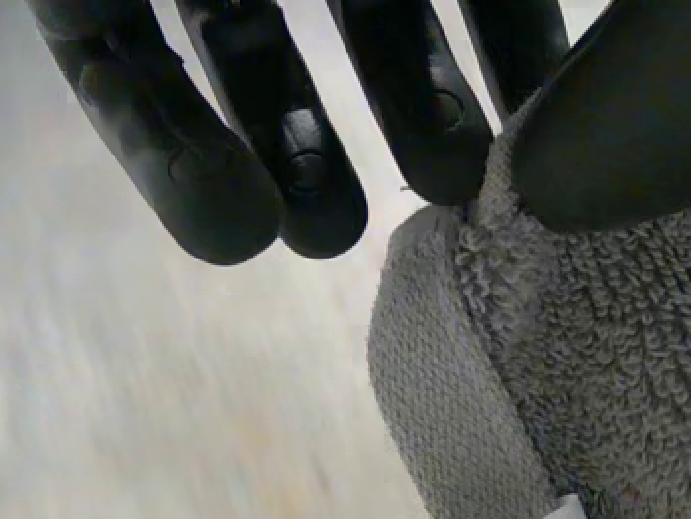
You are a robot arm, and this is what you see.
What distance separates pixel <20, 284> from the camera?
A: 74.8 cm
B: 105.0 cm
C: 147.5 cm
A
Between pixel <149, 466> and pixel <333, 357>, what's the distance?
A: 16.3 cm
B: 33.8 cm
A
how far is it pixel <276, 363> to pixel <66, 113>
A: 17.1 cm
B: 11.2 cm
C: 39.7 cm
D: 26.0 cm
C
Please report the distance between the lens and pixel <80, 428>.
A: 103.4 cm
B: 40.7 cm
C: 164.7 cm
D: 64.9 cm
D
Camera distance of pixel <274, 278>?
A: 70.0 cm
B: 111.0 cm
A
What is the direct line distance between pixel <274, 278> and pixel <20, 284>?
A: 13.1 cm
B: 23.6 cm
B
